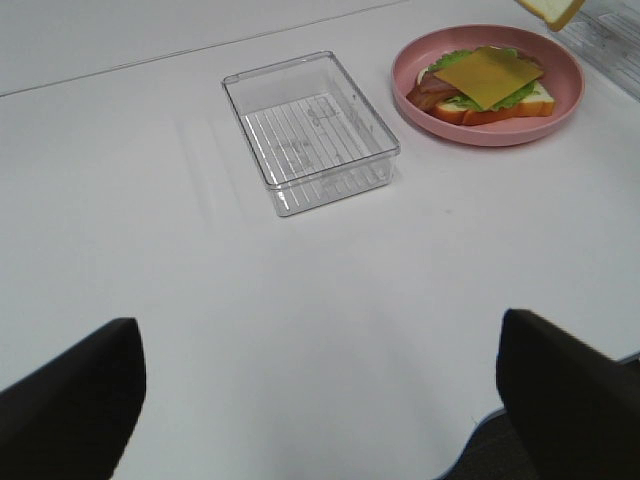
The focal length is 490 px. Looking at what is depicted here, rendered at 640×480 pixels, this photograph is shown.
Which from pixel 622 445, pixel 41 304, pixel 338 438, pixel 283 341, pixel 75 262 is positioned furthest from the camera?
pixel 75 262

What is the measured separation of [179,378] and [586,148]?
17.70 inches

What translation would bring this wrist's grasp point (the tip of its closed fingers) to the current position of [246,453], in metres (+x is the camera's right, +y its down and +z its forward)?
(-0.048, 0.128, 0.216)

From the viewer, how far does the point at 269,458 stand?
33.3cm

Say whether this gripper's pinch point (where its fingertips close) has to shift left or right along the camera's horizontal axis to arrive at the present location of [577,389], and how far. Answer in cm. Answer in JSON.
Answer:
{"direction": "right", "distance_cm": 4.7}

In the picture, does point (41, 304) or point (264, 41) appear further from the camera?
point (264, 41)

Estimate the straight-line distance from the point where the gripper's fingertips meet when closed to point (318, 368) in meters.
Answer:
0.265

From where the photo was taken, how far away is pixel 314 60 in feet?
1.880

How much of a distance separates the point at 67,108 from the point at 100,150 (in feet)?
0.340

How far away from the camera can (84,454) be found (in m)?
0.093

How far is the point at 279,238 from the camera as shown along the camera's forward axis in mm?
458

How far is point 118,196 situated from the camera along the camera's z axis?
19.91 inches

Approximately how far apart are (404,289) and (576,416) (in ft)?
1.073

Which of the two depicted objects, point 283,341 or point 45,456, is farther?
point 283,341

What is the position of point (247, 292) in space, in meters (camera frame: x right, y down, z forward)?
(-0.060, 0.064, 0.422)

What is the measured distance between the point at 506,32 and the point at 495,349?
16.40 inches

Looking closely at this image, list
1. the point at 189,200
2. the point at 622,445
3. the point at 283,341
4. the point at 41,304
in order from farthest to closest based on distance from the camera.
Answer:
1. the point at 189,200
2. the point at 41,304
3. the point at 283,341
4. the point at 622,445

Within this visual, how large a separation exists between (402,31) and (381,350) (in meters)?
0.479

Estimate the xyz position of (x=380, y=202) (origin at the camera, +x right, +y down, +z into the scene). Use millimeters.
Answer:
(61, -15, 481)

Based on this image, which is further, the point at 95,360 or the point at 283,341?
the point at 283,341

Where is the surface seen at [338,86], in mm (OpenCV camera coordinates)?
(24, -152, 571)

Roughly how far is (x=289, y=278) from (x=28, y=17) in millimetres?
655

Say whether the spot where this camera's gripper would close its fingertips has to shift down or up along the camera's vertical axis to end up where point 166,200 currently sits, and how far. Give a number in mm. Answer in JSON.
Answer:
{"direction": "up", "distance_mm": 49}

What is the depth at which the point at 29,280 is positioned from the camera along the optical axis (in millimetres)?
442

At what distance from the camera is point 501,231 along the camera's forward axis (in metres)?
0.450

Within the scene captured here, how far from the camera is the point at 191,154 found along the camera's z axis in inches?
21.37

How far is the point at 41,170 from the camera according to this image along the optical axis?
53.8cm
